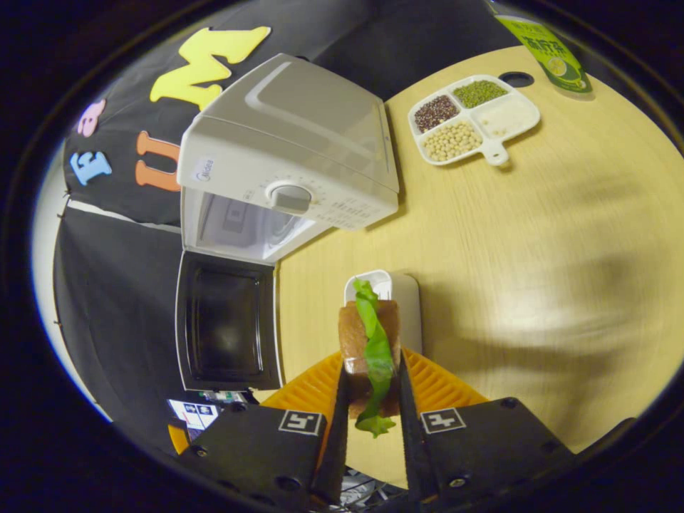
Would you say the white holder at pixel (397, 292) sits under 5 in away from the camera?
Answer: No.
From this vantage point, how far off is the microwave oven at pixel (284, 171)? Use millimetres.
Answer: 175
